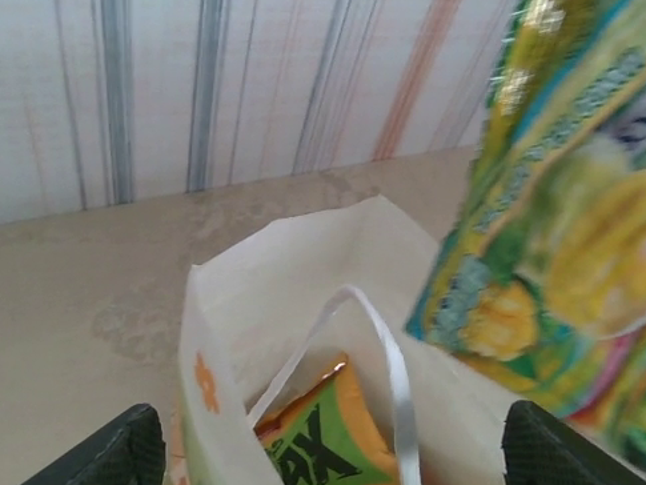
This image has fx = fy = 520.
Distance of the spot at pixel (x=590, y=305) relative to the spot at pixel (x=330, y=375) (centimeters)? Roughly is fine. -> ~23 cm
depth from camera for the spot at pixel (x=128, y=331)
Measure in centimeters. Roughly is fine. -> The spot at pixel (x=128, y=331) sits about 47 cm away.
What's the as-the-crow-flies distance from the spot at pixel (x=252, y=83) to the spot at pixel (x=478, y=319) (centimeters)? Roughly is fine. -> The distance is about 42 cm.
Which of these is closer to the viewer: the spot at pixel (x=330, y=375) or the spot at pixel (x=569, y=337)? -> That would be the spot at pixel (x=569, y=337).
